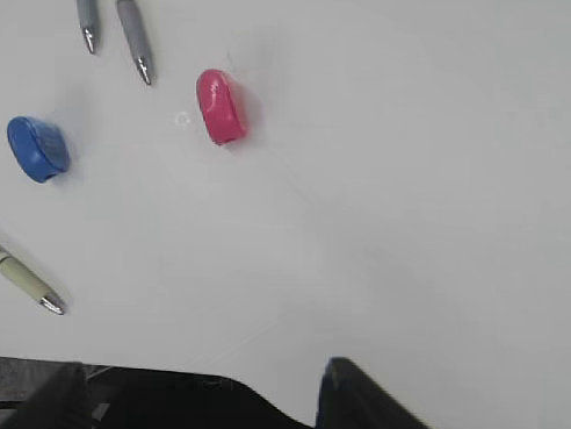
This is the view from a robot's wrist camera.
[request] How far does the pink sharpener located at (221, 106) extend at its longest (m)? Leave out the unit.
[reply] 0.041
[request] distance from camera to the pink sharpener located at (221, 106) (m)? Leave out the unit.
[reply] 0.307
